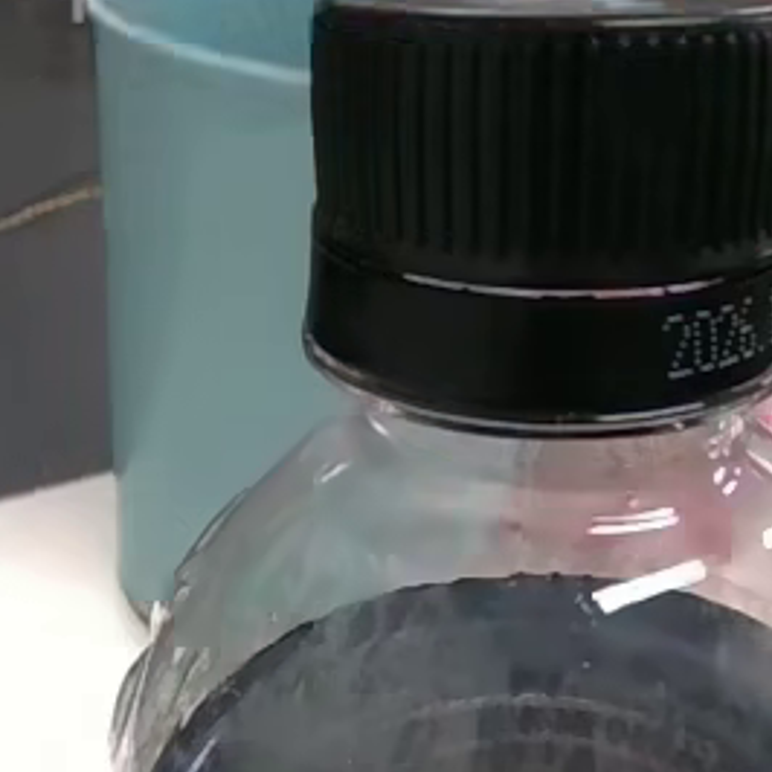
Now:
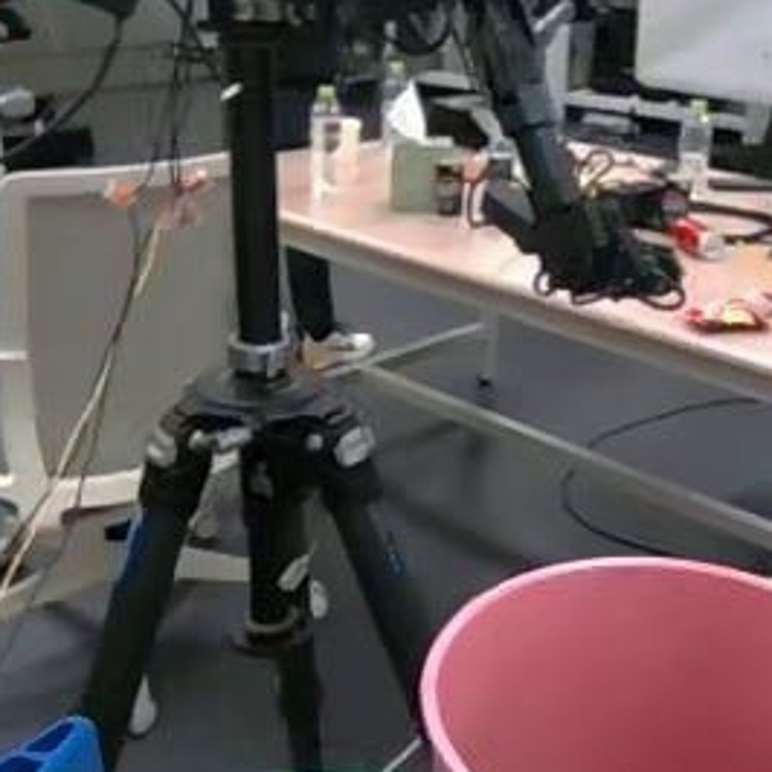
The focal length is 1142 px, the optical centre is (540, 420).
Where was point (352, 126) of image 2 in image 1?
out of view
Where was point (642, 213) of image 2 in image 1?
out of view
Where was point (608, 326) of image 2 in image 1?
out of view
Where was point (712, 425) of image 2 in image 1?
out of view
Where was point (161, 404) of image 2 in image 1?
hidden
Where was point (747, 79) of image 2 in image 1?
out of view
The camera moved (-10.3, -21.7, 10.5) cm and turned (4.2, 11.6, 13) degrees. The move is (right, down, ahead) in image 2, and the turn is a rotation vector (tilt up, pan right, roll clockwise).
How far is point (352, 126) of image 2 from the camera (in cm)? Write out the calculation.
Match in image 1: out of view, so can't triangulate
Depth ≈ 248.9 cm
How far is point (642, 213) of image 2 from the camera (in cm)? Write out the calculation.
Match in image 1: out of view, so can't triangulate
Depth ≈ 218.1 cm
